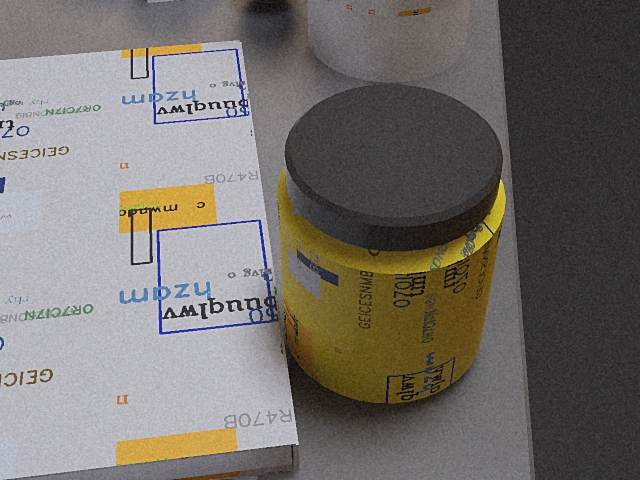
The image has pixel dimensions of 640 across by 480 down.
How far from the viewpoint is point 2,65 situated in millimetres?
487

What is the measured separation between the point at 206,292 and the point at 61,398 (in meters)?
0.070

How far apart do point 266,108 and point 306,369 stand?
173 mm

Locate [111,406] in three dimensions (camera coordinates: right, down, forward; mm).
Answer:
(-74, 59, 340)

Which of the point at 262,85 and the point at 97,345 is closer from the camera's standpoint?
the point at 97,345

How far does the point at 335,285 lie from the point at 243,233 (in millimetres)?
95

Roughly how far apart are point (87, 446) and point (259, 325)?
0.256 ft

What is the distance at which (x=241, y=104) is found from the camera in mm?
463

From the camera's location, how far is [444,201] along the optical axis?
298 millimetres

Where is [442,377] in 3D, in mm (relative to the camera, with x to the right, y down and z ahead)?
(45, 51, 352)

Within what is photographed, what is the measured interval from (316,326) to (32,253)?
0.434 feet

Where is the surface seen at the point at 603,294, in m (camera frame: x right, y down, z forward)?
(0.396, 0.076, 1.335)

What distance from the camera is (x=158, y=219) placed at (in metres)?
0.407

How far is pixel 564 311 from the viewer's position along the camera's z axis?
4.310 feet

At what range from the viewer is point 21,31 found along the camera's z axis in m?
0.540

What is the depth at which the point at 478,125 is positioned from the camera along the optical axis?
12.76 inches

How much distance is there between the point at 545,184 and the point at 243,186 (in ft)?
3.754

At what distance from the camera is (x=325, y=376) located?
0.354m

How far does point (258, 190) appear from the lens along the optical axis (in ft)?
1.377

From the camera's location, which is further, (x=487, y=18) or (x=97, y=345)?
(x=487, y=18)

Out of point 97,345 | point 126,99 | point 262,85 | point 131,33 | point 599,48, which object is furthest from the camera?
point 599,48

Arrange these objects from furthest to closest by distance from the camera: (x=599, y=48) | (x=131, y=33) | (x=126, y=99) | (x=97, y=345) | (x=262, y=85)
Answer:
(x=599, y=48), (x=131, y=33), (x=262, y=85), (x=126, y=99), (x=97, y=345)

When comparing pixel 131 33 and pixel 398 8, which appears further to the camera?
pixel 131 33
